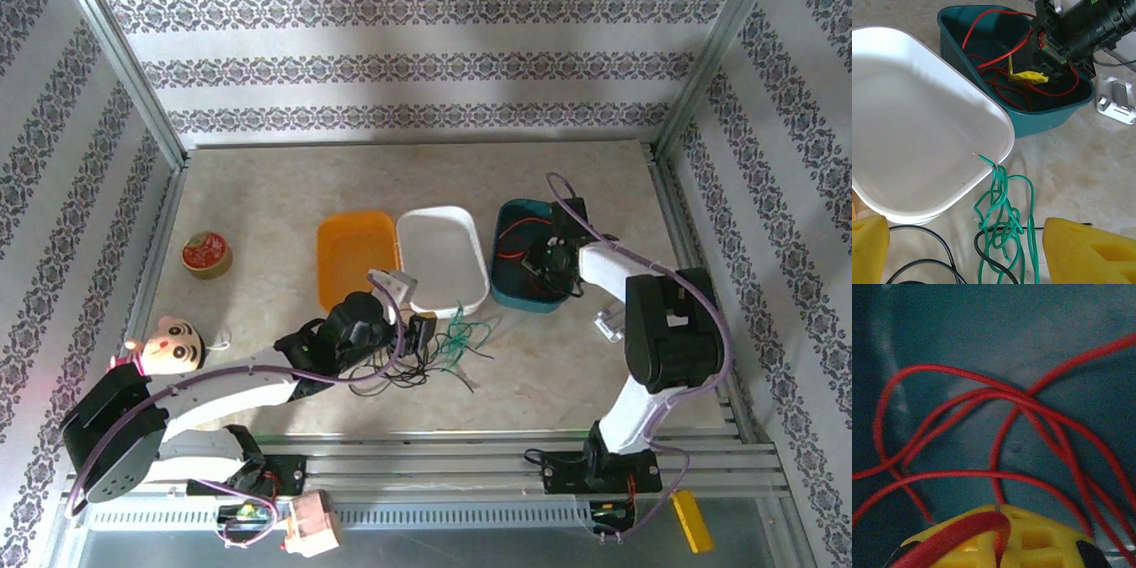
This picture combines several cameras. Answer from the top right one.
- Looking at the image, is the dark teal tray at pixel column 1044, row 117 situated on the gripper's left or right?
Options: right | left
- right
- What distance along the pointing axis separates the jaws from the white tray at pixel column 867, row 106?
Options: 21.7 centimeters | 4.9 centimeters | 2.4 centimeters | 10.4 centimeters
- 21.7 centimeters
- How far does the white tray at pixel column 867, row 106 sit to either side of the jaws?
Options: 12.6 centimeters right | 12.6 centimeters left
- 12.6 centimeters left
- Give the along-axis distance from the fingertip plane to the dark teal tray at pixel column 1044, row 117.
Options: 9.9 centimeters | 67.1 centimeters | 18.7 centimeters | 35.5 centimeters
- 18.7 centimeters
